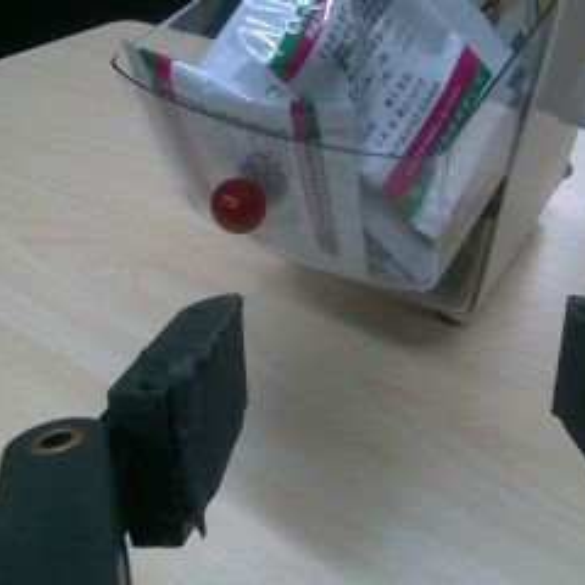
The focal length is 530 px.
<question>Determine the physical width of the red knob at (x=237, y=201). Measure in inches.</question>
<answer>0.6 inches.</answer>
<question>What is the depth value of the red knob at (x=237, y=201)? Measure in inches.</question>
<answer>6.3 inches.</answer>
